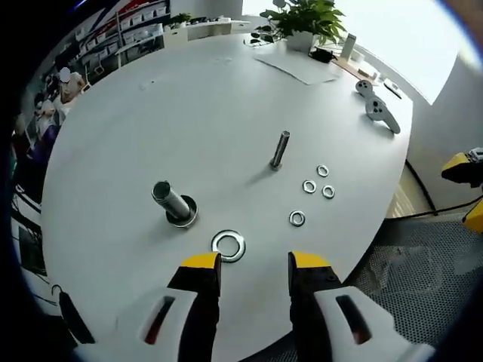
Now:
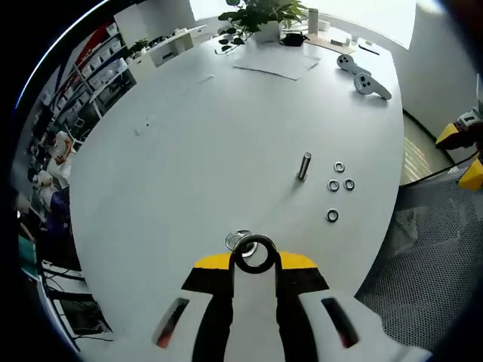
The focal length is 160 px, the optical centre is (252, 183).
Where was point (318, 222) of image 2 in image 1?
[280, 221]
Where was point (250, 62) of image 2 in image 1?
[270, 58]
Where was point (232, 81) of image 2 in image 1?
[246, 69]
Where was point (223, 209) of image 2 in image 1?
[182, 173]
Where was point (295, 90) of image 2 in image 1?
[305, 94]
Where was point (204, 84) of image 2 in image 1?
[220, 64]
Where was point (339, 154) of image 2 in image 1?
[327, 160]
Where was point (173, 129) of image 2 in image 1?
[172, 92]
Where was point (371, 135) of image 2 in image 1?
[368, 156]
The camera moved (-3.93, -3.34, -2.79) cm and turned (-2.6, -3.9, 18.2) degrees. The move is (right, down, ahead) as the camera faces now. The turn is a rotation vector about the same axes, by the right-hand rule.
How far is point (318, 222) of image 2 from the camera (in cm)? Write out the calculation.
Match in image 1: (280, 221)
Lens distortion: too large to triangulate
Estimated depth ≈ 20.8 cm
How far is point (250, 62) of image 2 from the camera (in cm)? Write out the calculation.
Match in image 1: (270, 58)
Lens distortion: too large to triangulate
Estimated depth ≈ 44.4 cm
